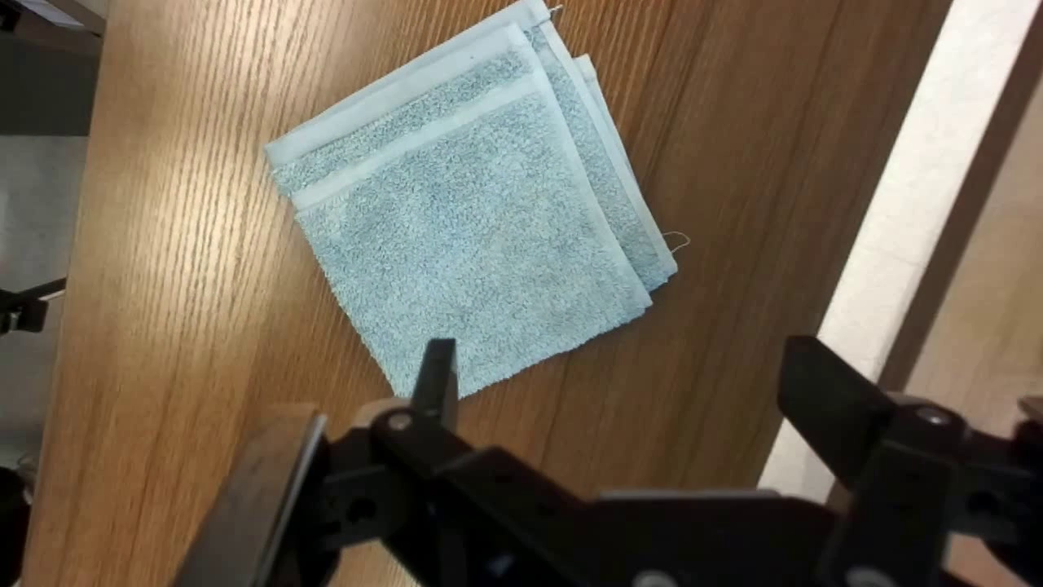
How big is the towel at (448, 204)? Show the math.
Physical size ≈ 17.6 cm
Opposite edges: (389, 82), (527, 366)
Apparent size = sqrt((527 - 389)^2 + (366 - 82)^2) = 316 px
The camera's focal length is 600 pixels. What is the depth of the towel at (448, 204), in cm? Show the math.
Depth = focal length * physical size / apparent size = 600 * 17.6 / 316 = 33.4 cm
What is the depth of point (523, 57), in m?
0.317
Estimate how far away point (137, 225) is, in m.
0.329
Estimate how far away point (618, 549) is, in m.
0.074
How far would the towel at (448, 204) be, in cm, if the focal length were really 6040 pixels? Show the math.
Depth = focal length * physical size / apparent size = 6040 * 17.6 / 316 = 336.4 cm
